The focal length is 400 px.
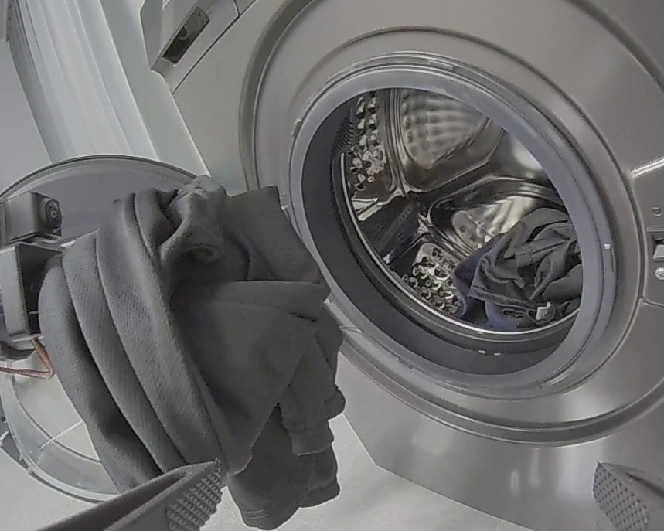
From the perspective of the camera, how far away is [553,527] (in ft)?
1.386

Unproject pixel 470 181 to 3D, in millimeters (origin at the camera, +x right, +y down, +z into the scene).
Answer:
(215, -134, 599)

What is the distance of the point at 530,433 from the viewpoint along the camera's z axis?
1.168 ft

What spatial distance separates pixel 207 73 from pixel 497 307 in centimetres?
43.5

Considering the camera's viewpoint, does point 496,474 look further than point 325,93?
Yes

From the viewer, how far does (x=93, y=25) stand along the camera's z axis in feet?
4.343

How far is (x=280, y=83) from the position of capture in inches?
13.87

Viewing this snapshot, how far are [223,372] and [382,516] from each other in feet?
1.975

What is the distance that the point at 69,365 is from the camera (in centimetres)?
17.6

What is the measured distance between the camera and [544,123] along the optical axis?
0.207 metres

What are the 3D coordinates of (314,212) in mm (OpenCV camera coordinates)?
(-19, -57, 430)

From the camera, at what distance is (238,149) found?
17.47 inches

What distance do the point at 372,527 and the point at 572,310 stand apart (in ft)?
1.674

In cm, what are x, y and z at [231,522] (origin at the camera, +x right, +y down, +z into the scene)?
(-22.9, 54.0, 76.7)

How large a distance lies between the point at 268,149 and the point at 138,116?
1.173 metres

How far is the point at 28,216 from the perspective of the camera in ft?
0.730

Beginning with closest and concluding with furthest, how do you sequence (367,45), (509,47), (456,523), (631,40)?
(631,40) → (509,47) → (367,45) → (456,523)

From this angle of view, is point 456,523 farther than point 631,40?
Yes

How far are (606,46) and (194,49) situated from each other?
398mm

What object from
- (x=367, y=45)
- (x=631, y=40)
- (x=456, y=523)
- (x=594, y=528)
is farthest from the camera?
(x=456, y=523)

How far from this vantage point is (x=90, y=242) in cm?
18.8

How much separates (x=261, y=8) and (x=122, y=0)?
1.284 m

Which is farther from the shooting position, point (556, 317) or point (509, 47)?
point (556, 317)
